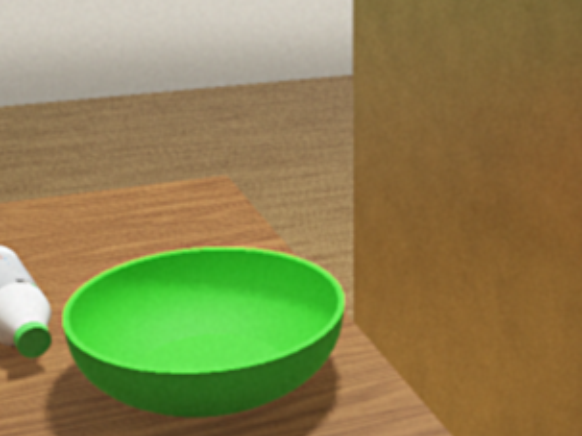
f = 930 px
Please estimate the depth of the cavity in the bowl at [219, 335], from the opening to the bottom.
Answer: around 2.6 inches
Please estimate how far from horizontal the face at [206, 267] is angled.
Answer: around 79 degrees
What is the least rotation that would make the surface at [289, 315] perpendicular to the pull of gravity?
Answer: around 43 degrees
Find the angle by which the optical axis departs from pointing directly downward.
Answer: around 69 degrees
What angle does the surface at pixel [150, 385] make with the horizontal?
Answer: around 83 degrees
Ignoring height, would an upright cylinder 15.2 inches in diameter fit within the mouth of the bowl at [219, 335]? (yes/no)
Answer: no
